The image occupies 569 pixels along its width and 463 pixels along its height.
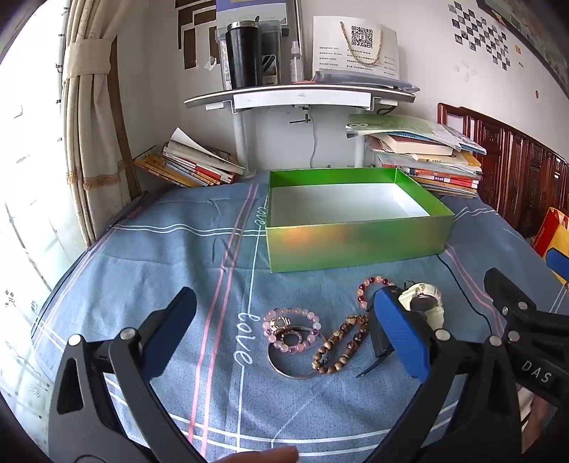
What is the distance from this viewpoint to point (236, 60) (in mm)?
332

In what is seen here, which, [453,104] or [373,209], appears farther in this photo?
[453,104]

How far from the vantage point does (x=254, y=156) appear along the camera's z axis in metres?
0.672

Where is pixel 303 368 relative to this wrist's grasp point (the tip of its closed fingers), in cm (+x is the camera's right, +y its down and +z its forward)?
(1.8, 9.9, 4.4)

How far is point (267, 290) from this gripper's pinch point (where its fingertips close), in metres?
0.142

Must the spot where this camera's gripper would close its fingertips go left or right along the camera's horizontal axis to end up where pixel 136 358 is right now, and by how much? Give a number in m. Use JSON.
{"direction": "left", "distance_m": 0.053}

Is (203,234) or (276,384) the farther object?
(203,234)

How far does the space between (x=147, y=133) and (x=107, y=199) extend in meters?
0.280

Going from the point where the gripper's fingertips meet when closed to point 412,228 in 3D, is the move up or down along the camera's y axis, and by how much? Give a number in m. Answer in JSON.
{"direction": "up", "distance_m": 0.031}

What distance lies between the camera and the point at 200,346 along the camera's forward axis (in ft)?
0.640

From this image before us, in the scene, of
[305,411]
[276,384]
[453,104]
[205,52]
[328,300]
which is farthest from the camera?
[453,104]

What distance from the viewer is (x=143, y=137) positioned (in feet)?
1.771

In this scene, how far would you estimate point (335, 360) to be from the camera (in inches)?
7.07

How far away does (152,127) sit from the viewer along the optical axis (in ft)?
1.894

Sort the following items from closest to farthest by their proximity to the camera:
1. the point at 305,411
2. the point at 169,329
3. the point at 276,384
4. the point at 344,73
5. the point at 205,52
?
the point at 169,329
the point at 305,411
the point at 276,384
the point at 344,73
the point at 205,52

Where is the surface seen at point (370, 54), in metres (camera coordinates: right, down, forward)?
(0.214, -0.426, 0.388)

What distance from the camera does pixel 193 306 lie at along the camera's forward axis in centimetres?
10.2

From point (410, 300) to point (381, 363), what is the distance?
6.9 cm

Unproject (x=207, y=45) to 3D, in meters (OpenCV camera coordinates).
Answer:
(-0.232, -0.549, 0.465)

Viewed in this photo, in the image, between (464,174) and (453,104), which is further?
(453,104)

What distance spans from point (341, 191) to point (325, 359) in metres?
0.335

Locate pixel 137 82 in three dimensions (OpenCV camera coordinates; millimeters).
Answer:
(-453, -443, 452)

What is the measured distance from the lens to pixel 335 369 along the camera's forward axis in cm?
16.9

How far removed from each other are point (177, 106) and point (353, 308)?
72.4 cm

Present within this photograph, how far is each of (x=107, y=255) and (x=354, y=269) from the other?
0.450m

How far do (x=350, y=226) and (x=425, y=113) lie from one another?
2.113 feet

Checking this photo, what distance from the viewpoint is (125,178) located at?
0.450m
